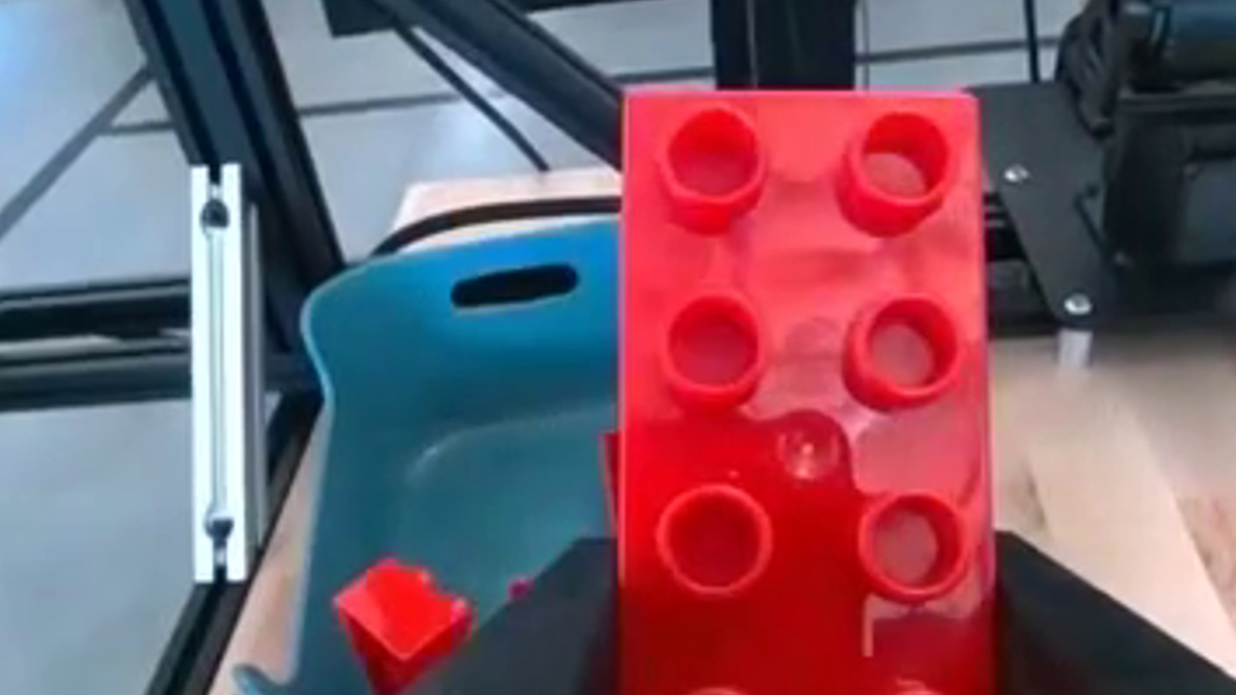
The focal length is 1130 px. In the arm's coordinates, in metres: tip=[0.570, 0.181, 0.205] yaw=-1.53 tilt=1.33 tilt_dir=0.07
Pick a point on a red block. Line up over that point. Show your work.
Red block: pixel (804, 462)
Where the gripper would land: (772, 589)
Offset right in the image ≈ 0.004 m
Offset up in the image ≈ -0.003 m
Image right, in the arm's axes = (cos(yaw), sin(yaw)) = (cos(-1.53), sin(-1.53)) = (0.041, -0.999)
Image up, in the arm's axes = (-sin(yaw), cos(yaw)) = (0.999, 0.041)
Move = offset right × image right + offset up × image up = 0.004 × (0.041, -0.999) + (-0.003) × (0.999, 0.041) = (-0.003, -0.004) m
Target = tip + move = (0.570, 0.181) + (-0.003, -0.004) = (0.567, 0.177) m
Distance to move = √((-0.003)² + (-0.004)²) = 0.005 m
Lined up already (within 0.02 m)? 0.005 < 0.02, so yes
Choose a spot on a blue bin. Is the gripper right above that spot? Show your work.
Blue bin: pixel (445, 427)
Where the gripper would land: (772, 589)
Offset right in the image ≈ -0.119 m
Offset up in the image ≈ 0.271 m
Image right, in the arm's axes = (cos(yaw), sin(yaw)) = (cos(-1.53), sin(-1.53)) = (0.041, -0.999)
Image up, in the arm's axes = (-sin(yaw), cos(yaw)) = (0.999, 0.041)
Move = offset right × image right + offset up × image up = -0.119 × (0.041, -0.999) + 0.271 × (0.999, 0.041) = (0.266, 0.130) m
Target = tip + move = (0.570, 0.181) + (0.266, 0.130) = (0.836, 0.311) m
Distance to move = √(0.266² + 0.130²) = 0.296 m
Lined up (within 0.02 m)? 0.296 ≥ 0.02, so no
